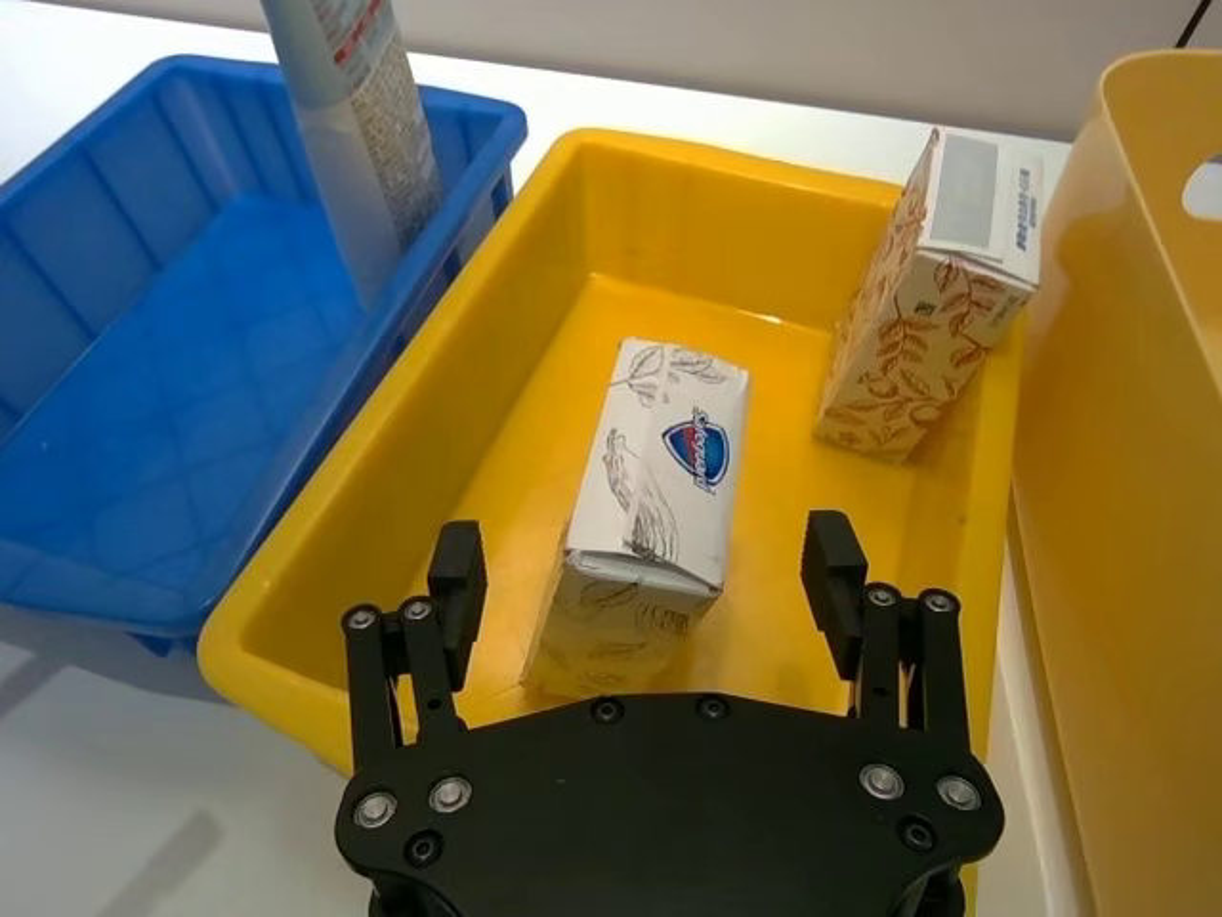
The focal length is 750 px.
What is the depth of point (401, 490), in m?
0.22
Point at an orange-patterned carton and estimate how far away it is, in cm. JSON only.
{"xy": [934, 295], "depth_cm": 20.9}
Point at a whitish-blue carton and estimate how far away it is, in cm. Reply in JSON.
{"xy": [659, 488], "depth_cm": 15.3}
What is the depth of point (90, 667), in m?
0.24
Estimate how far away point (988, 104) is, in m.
0.38
